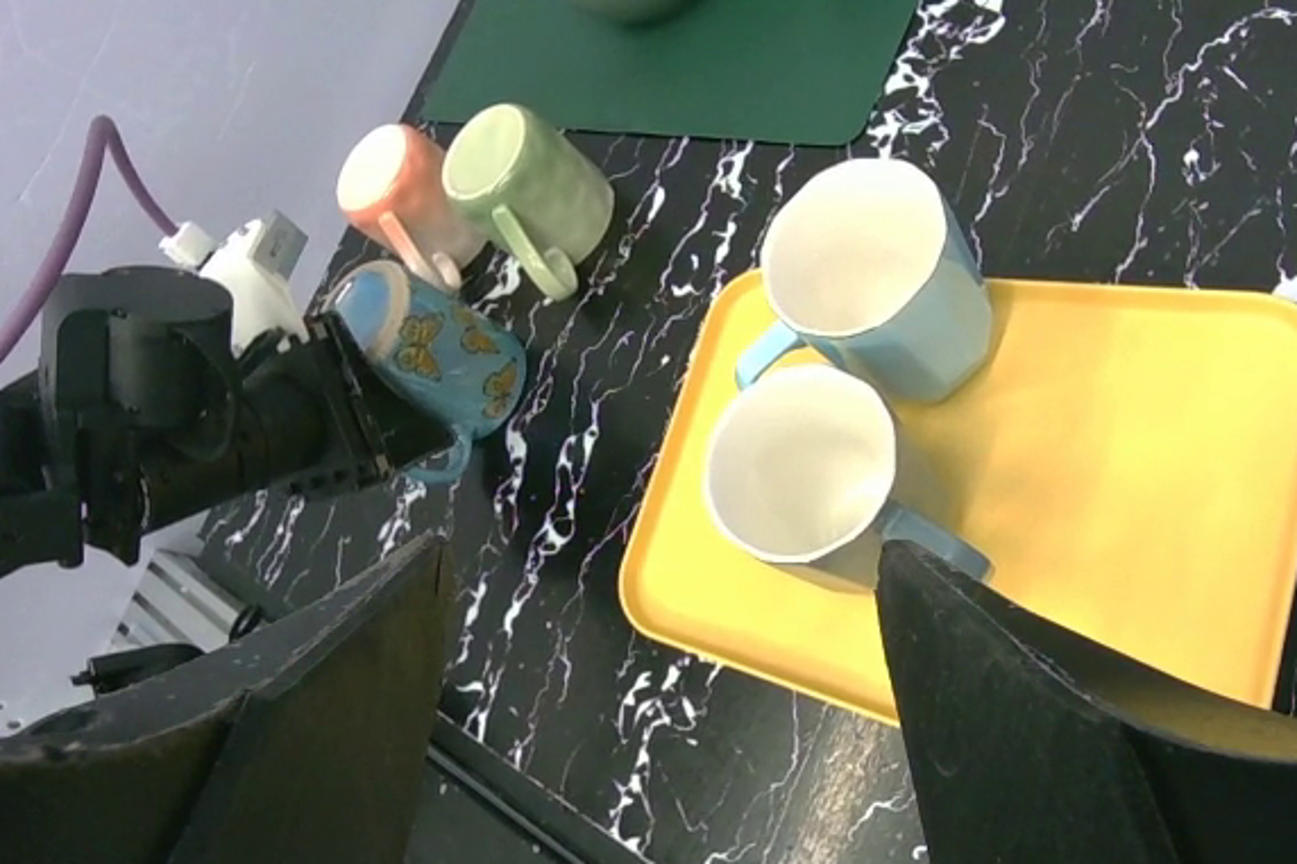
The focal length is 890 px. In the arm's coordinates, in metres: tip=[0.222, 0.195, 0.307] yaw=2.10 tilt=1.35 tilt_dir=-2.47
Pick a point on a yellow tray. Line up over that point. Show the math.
Yellow tray: at (1130, 452)
Spot straight below the gripper: (1041, 738)
Offset right in the picture ≈ 0.058 m
Offset up in the picture ≈ 0.115 m
Picture right, in the arm's axes = (cos(yaw), sin(yaw)) = (cos(2.10), sin(2.10)) = (-0.505, 0.863)
Picture up, in the arm's axes = (-sin(yaw), cos(yaw)) = (-0.863, -0.505)
Move = offset right × picture right + offset up × picture up = 0.058 × (-0.505, 0.863) + 0.115 × (-0.863, -0.505) = (-0.129, -0.008) m
New position = tip + move = (0.222, 0.195) + (-0.129, -0.008) = (0.093, 0.187) m
Length of the move = √((-0.129)² + (-0.008)²) = 0.129 m
Lined up already (within 0.02 m)? 0.129 ≥ 0.02, so no
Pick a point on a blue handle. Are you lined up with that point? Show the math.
Blue handle: at (778, 339)
Spot straight below the gripper: (1041, 738)
Offset right in the picture ≈ -0.060 m
Offset up in the picture ≈ 0.160 m
Picture right, in the arm's axes = (cos(yaw), sin(yaw)) = (cos(2.10), sin(2.10)) = (-0.505, 0.863)
Picture up, in the arm's axes = (-sin(yaw), cos(yaw)) = (-0.863, -0.505)
Move = offset right × picture right + offset up × picture up = -0.060 × (-0.505, 0.863) + 0.160 × (-0.863, -0.505) = (-0.108, -0.133) m
New position = tip + move = (0.222, 0.195) + (-0.108, -0.133) = (0.114, 0.062) m
Length of the move = √((-0.108)² + (-0.133)²) = 0.171 m
Lined up (within 0.02 m)? 0.171 ≥ 0.02, so no
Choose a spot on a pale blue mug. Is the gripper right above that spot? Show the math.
Pale blue mug: at (874, 282)
Spot straight below the gripper: (1041, 738)
Offset right in the picture ≈ -0.012 m
Offset up in the picture ≈ 0.166 m
Picture right, in the arm's axes = (cos(yaw), sin(yaw)) = (cos(2.10), sin(2.10)) = (-0.505, 0.863)
Picture up, in the arm's axes = (-sin(yaw), cos(yaw)) = (-0.863, -0.505)
Move = offset right × picture right + offset up × picture up = -0.012 × (-0.505, 0.863) + 0.166 × (-0.863, -0.505) = (-0.137, -0.094) m
New position = tip + move = (0.222, 0.195) + (-0.137, -0.094) = (0.085, 0.101) m
Length of the move = √((-0.137)² + (-0.094)²) = 0.166 m
Lined up (within 0.02 m)? 0.166 ≥ 0.02, so no
